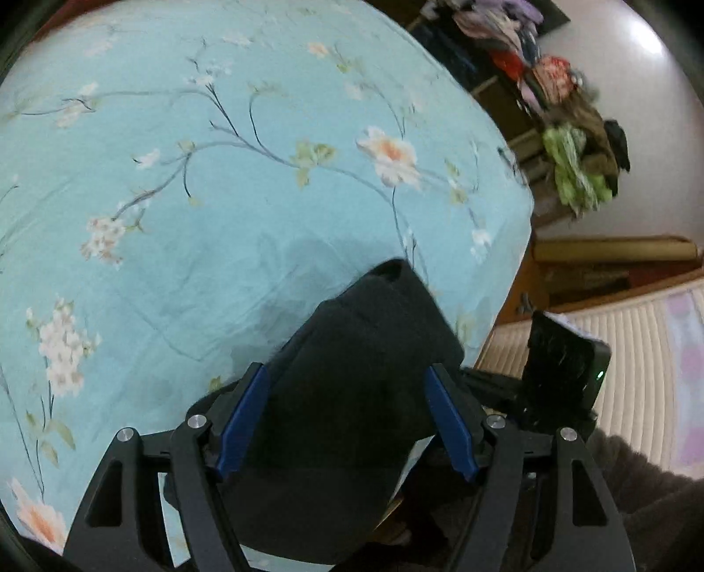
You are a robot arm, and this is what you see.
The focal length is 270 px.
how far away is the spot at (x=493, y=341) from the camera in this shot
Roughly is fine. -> approx. 136 cm
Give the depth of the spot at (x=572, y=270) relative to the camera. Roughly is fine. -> approx. 195 cm
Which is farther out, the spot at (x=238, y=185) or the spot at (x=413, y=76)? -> the spot at (x=413, y=76)
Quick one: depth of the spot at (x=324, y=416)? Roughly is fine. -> approx. 18 cm
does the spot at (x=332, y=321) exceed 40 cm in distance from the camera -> no
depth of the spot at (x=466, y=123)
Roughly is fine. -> approx. 47 cm
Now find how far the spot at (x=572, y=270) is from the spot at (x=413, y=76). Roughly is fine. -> approx. 256 cm
